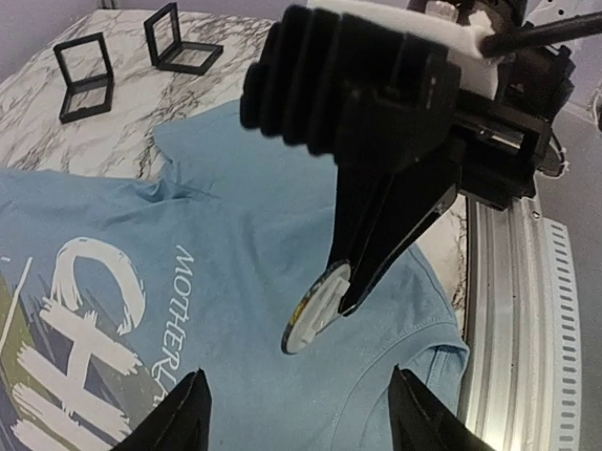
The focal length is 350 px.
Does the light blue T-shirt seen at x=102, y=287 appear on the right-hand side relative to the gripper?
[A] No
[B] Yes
A

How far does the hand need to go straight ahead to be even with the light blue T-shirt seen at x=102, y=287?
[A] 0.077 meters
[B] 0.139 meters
B

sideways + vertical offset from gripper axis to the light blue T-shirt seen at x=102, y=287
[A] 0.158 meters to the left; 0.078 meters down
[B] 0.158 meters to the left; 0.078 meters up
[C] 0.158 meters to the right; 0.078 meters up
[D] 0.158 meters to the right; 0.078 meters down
A

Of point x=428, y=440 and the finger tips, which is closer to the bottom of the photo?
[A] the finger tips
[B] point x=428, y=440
B

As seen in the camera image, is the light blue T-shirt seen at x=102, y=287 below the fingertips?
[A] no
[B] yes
A

